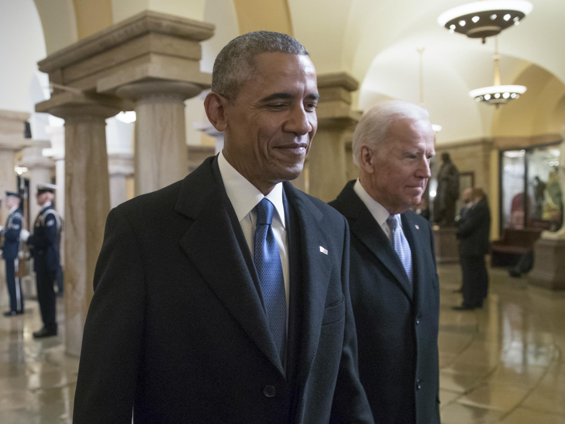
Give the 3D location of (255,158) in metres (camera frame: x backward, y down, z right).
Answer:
(-1.21, -0.12, -0.06)

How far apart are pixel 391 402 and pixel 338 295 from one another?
611 mm

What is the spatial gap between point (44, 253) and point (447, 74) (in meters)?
11.0

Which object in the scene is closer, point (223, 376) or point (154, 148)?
point (223, 376)

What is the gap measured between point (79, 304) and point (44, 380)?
731 millimetres

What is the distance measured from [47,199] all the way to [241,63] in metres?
6.60

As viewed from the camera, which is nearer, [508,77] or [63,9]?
[63,9]

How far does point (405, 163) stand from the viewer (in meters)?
1.89

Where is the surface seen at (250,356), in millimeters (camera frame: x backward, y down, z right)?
(-1132, 309, -68)

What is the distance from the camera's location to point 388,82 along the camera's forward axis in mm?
15227

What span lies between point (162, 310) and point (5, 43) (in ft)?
30.7

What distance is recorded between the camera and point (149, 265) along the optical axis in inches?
44.9

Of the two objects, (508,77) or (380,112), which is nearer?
(380,112)

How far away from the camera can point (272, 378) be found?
1.14 meters

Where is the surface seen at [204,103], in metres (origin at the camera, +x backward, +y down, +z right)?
(-1.26, -0.26, -0.19)

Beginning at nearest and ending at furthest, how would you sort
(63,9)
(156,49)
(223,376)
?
(223,376), (156,49), (63,9)

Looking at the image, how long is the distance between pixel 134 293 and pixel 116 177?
12.2m

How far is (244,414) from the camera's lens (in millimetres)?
1144

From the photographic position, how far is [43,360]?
208 inches

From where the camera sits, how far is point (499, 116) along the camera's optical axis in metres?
14.9

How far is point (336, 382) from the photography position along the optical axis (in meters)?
1.42

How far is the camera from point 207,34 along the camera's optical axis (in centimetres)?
395

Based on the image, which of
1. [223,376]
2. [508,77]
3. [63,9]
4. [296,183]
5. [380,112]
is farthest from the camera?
[508,77]
